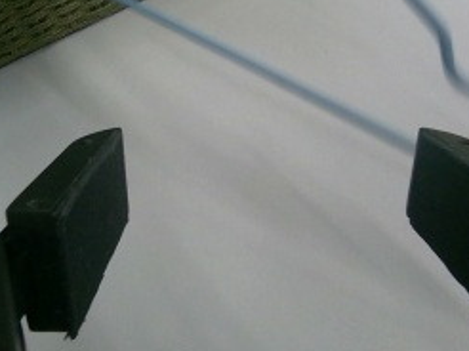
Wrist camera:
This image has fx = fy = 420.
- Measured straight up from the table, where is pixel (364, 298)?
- 0.0 centimetres
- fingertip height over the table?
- 15.3 centimetres
